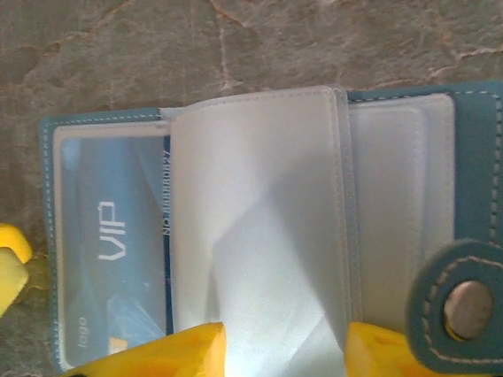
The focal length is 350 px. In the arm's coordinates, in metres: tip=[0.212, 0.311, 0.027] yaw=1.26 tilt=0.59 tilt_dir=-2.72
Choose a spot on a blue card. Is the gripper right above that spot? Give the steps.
Blue card: pixel (116, 249)
Spot straight below the gripper: (288, 339)
Error right in the image ≈ -0.063 m
Error up in the image ≈ 0.021 m
Image right, in the arm's axes = (cos(yaw), sin(yaw)) = (cos(1.26), sin(1.26)) = (0.306, 0.952)
Image up, in the arm's axes = (-sin(yaw), cos(yaw)) = (-0.952, 0.306)
Move = error right × image right + error up × image up = -0.063 × (0.306, 0.952) + 0.021 × (-0.952, 0.306) = (-0.039, -0.054) m
New position = tip + move = (0.212, 0.311) + (-0.039, -0.054) = (0.173, 0.257) m
Distance to move = √((-0.039)² + (-0.054)²) = 0.067 m
Lined up (within 0.02 m)? 0.067 ≥ 0.02, so no
